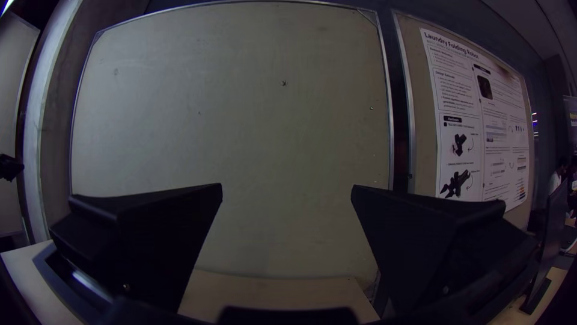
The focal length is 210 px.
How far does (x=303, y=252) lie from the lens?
608mm

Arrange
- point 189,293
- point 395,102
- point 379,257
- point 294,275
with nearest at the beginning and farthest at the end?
point 379,257
point 189,293
point 294,275
point 395,102

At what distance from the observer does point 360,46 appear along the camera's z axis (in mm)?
704

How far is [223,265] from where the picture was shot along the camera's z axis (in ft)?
1.957

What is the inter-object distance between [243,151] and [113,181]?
1.998 ft

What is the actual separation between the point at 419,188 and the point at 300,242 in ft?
1.501

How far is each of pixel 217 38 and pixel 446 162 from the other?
1.008 meters

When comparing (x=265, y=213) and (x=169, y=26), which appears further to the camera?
(x=169, y=26)

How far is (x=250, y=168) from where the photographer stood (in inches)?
25.34

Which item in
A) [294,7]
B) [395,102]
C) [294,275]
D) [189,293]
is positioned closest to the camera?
[189,293]

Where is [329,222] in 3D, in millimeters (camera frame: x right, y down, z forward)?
(137, 276, 622)

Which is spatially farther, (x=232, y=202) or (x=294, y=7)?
(x=294, y=7)

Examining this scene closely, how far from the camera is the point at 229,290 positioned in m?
0.474

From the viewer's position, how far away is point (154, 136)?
652mm

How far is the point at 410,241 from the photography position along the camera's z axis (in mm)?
56

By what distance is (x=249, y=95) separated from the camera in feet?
2.208

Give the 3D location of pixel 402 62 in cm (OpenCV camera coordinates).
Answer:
(44.0, -28.7, 66.6)

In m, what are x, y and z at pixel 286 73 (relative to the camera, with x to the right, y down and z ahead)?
(-0.004, -0.219, 0.684)

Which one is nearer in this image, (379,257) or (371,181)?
(379,257)

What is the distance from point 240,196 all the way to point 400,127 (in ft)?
1.949

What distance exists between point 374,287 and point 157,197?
2.802ft

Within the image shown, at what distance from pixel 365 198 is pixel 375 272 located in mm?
750

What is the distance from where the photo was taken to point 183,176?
0.638 metres
